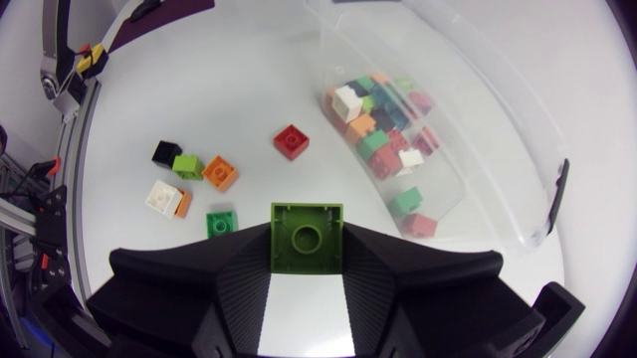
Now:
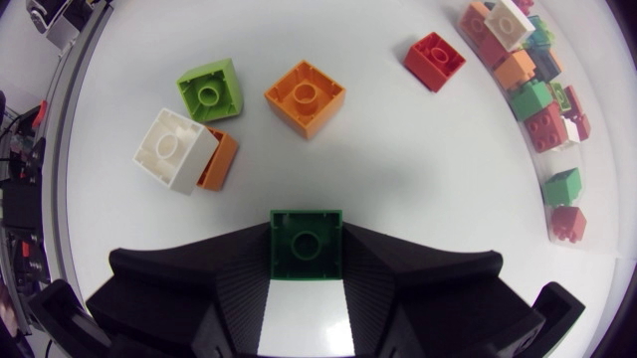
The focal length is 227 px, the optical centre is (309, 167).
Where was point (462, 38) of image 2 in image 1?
[325, 117]
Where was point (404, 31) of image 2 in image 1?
[281, 122]
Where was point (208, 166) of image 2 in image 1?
[179, 206]
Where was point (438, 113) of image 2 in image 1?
[293, 172]
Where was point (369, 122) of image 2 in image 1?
[253, 182]
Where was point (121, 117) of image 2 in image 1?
[126, 179]
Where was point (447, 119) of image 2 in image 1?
[299, 175]
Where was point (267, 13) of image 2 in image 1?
[205, 117]
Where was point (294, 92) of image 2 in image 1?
[214, 172]
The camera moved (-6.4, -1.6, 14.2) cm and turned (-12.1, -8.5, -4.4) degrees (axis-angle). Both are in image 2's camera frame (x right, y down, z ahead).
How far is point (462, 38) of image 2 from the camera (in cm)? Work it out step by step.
Match in image 1: (325, 117)
Lens distortion: too large to triangulate
Estimated depth: about 14.7 cm
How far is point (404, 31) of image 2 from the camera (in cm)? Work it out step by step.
Match in image 1: (281, 122)
Lens distortion: too large to triangulate
Estimated depth: about 14.8 cm
